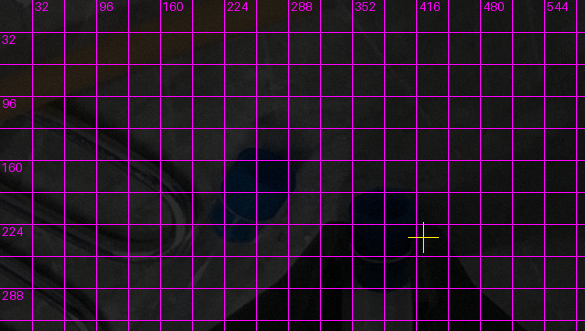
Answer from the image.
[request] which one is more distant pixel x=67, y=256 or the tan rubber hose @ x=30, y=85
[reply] pixel x=67, y=256
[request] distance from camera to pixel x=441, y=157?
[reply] about 13.8 centimetres
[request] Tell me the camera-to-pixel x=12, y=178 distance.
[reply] about 17.1 centimetres
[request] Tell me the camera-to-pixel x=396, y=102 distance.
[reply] about 13.5 centimetres
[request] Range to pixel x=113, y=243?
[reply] about 17.1 centimetres
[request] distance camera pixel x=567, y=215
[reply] about 13.7 centimetres
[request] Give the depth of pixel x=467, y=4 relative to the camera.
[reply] about 12.2 centimetres
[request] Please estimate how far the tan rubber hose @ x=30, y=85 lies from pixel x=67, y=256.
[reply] about 4.9 centimetres
